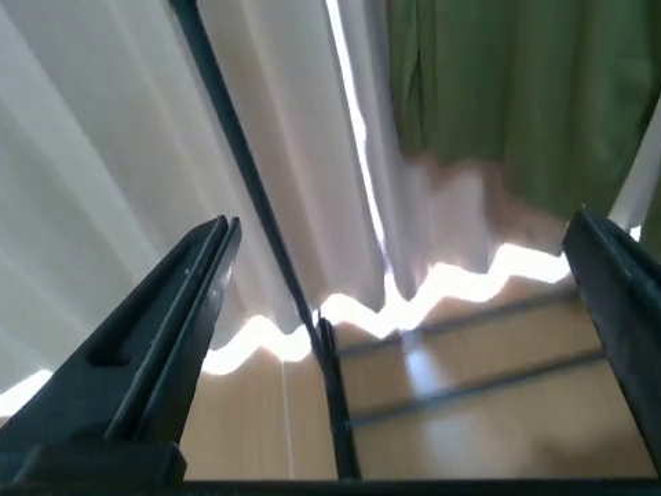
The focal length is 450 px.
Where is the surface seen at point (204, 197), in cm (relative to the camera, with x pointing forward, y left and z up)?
(81.6, 22.1, 8.9)

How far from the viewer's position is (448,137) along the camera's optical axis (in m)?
0.638

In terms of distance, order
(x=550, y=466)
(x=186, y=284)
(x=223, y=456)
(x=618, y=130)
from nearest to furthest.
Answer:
(x=186, y=284)
(x=618, y=130)
(x=550, y=466)
(x=223, y=456)

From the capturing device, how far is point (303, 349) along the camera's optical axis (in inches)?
39.33

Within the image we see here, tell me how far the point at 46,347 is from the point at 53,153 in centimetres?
46.3

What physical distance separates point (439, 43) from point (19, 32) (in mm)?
505

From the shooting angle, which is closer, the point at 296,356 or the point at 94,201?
the point at 94,201

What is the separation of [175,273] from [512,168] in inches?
22.74

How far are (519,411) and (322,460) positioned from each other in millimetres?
367

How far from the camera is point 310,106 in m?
0.694

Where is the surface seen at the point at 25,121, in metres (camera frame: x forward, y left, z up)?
(0.670, 0.428, 0.178)

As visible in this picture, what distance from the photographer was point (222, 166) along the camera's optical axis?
0.744 metres

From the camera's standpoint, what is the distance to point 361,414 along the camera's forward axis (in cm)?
85.8

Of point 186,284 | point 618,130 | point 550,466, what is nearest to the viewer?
point 186,284

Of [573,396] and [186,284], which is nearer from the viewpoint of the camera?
[186,284]

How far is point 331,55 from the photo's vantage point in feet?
2.049

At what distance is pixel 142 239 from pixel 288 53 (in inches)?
15.85

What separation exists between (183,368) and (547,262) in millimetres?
986

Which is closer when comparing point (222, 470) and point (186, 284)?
point (186, 284)

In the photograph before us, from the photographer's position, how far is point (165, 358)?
111mm

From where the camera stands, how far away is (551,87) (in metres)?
0.496

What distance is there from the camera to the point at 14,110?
65.8 cm

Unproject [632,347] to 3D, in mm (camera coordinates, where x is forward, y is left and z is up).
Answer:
(115, -81, -27)
